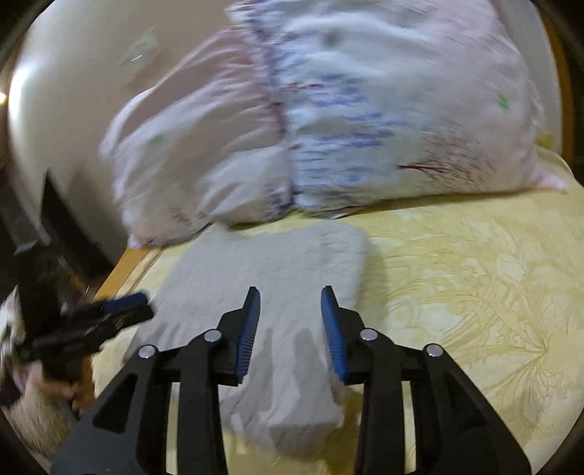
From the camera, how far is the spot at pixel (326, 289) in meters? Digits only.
0.117
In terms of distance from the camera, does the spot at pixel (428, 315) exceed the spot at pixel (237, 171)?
no
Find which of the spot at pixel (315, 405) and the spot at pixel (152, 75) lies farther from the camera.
spot at pixel (152, 75)
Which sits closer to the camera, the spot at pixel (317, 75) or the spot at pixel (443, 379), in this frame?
spot at pixel (443, 379)
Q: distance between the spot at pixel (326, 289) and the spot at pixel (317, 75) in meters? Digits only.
0.252
